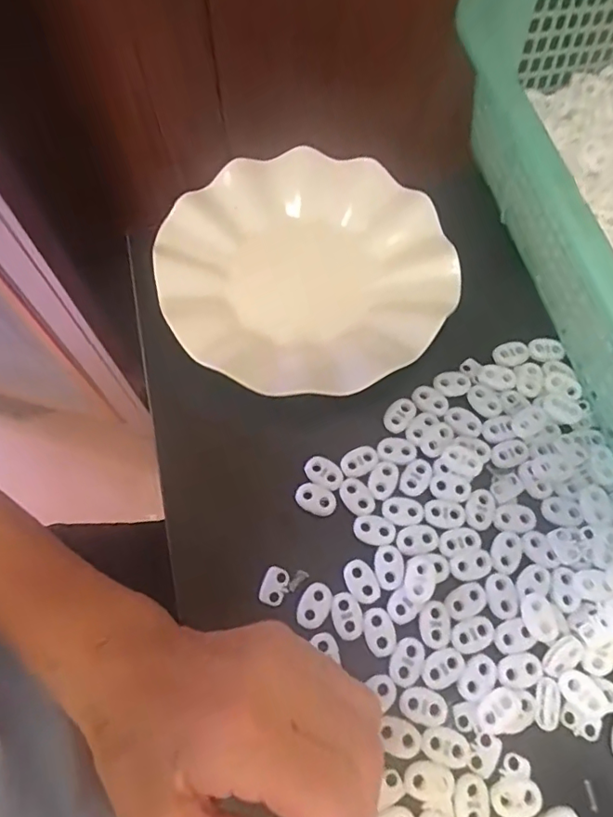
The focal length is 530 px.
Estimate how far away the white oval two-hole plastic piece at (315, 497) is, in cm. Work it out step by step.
Edge pixels: (296, 491), (335, 509)
Actual span ≈ 2.4 cm
Span in the image = √((335 - 296)² + (509 - 491)²) = 43 px
Depth = focal length · actual span / span in the image = 530 · 2.4 / 43 = 29.6 cm
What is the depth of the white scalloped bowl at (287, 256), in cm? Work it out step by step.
Edge pixels: (153, 271), (461, 271)
Actual span ≈ 20.1 cm
Span in the image = 461 - 153 = 308 px
Depth = focal length · actual span / span in the image = 530 · 20.1 / 308 = 34.6 cm
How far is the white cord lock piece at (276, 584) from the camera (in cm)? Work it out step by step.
Edge pixels: (282, 568), (266, 605)
Actual span ≈ 2.1 cm
Span in the image = √((282 - 266)² + (605 - 568)²) = 40 px
Depth = focal length · actual span / span in the image = 530 · 2.1 / 40 = 27.8 cm
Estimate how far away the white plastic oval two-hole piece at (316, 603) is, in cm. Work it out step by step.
Edge pixels: (325, 585), (303, 628)
Actual span ≈ 2.5 cm
Span in the image = √((325 - 303)² + (628 - 585)²) = 48 px
Depth = focal length · actual span / span in the image = 530 · 2.5 / 48 = 27.6 cm
